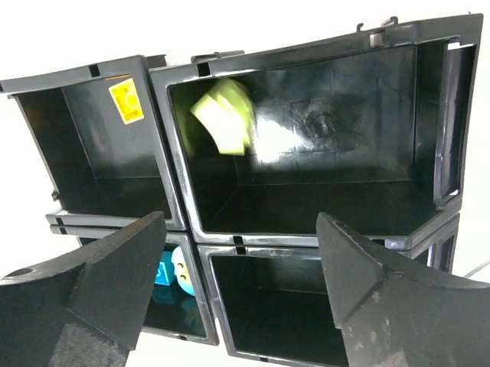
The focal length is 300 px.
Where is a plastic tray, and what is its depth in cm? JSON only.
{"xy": [363, 111], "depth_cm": 22.2}
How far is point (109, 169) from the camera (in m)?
0.316
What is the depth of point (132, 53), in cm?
25.8
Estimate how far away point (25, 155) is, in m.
0.348
